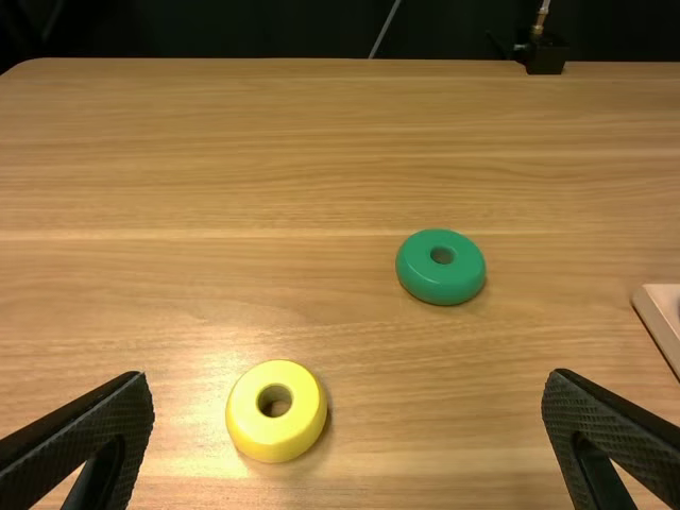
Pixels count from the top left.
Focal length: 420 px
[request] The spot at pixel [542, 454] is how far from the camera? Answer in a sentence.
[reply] From the lens, the spot at pixel [542, 454] is about 19.7 centimeters away.
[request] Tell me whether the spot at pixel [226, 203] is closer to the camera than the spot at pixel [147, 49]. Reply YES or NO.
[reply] YES
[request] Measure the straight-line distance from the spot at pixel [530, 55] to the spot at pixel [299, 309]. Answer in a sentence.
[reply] The distance of the spot at pixel [530, 55] from the spot at pixel [299, 309] is about 47.5 centimeters.
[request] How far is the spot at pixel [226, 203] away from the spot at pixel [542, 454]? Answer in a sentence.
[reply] Between the spot at pixel [226, 203] and the spot at pixel [542, 454], the distance is 26.9 centimeters.
